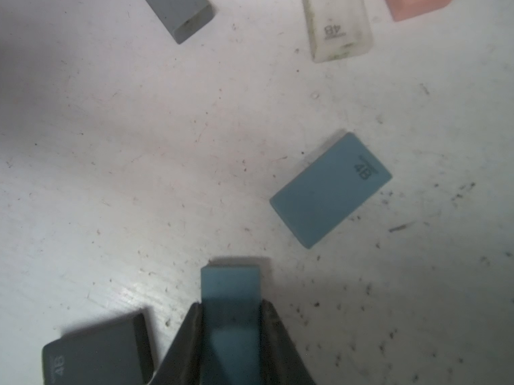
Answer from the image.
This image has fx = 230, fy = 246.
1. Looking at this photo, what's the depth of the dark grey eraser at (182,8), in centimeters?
I'd say 11.9 centimeters.
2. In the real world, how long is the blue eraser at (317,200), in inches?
around 1.8 inches
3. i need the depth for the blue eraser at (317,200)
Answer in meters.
The camera is 0.094 meters from the blue eraser at (317,200).
